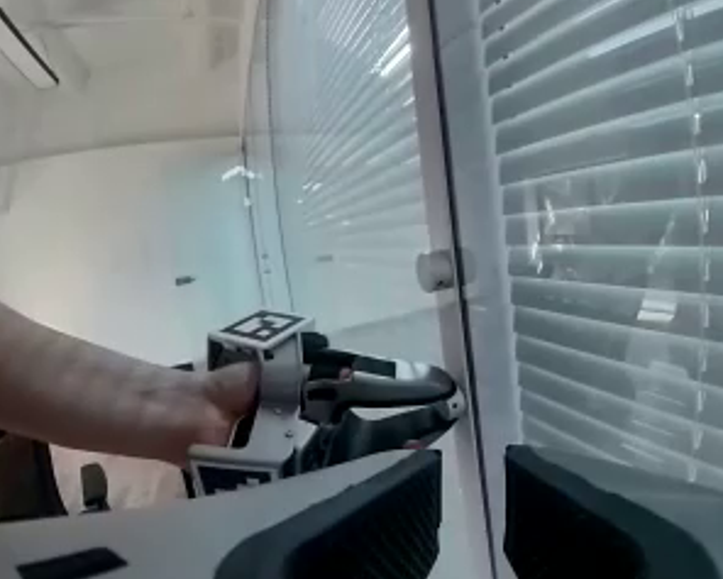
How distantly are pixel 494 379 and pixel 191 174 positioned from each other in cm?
480.9

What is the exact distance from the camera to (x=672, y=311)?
0.461ft

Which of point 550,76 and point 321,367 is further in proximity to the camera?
point 321,367

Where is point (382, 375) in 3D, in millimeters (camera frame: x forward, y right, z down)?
(272, 14, 63)

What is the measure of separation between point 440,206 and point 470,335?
0.333ft

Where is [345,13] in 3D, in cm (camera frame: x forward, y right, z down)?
(46.8, -4.5, -39.5)

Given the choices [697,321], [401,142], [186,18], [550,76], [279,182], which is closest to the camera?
[697,321]

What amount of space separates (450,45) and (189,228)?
4649 millimetres

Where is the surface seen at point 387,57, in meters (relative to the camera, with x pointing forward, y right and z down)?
(0.369, 0.016, -0.255)

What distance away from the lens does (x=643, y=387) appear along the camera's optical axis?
16.3cm

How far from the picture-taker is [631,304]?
16.4 centimetres

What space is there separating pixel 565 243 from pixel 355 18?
0.435 m

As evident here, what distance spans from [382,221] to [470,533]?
1.233 ft

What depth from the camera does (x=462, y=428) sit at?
0.294 m

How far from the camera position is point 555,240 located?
21.0cm

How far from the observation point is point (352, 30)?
1.481 feet

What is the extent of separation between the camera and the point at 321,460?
0.822 ft

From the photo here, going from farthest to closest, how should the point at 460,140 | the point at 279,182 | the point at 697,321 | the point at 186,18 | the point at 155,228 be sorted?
the point at 155,228 > the point at 186,18 > the point at 279,182 > the point at 460,140 > the point at 697,321

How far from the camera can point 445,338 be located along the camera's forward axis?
0.953ft

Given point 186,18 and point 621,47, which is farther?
point 186,18

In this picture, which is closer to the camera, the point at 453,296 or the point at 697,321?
the point at 697,321

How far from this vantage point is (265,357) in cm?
27.3

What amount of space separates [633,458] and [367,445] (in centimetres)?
17.8
